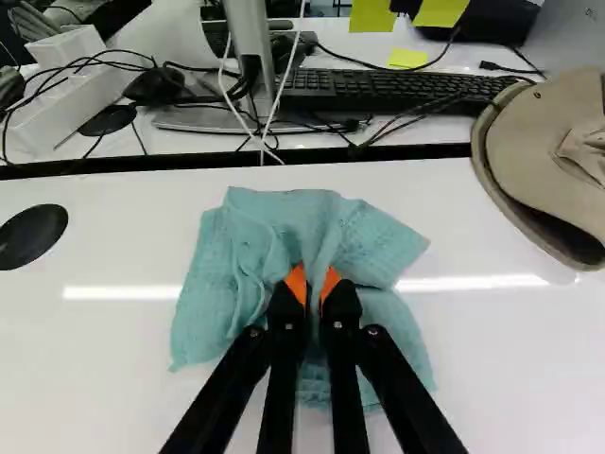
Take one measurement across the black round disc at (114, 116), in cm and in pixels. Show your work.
Physical size ≈ 8.7 cm
Opposite edges: (82, 133), (134, 107)
Size in the image = √((134 - 82)² + (133 - 107)²) = 58 px
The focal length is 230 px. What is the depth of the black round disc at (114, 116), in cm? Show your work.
Distance from the camera = focal length · physical size / size in the image = 230 · 8.7 / 58 = 34.5 cm
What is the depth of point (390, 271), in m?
0.193
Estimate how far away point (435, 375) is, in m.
0.173
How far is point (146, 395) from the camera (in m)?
0.162
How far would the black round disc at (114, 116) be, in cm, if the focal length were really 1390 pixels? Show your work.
Distance from the camera = focal length · physical size / size in the image = 1390 · 8.7 / 58 = 208.5 cm
